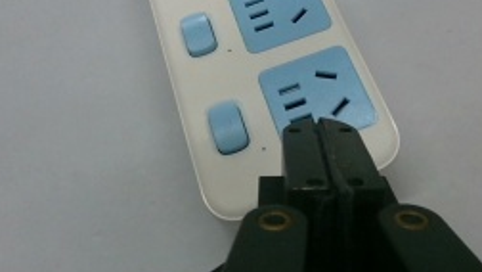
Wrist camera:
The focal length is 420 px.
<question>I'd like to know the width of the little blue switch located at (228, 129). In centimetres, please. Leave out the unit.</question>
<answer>1.2</answer>
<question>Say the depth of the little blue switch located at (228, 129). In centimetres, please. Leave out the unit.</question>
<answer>14.6</answer>
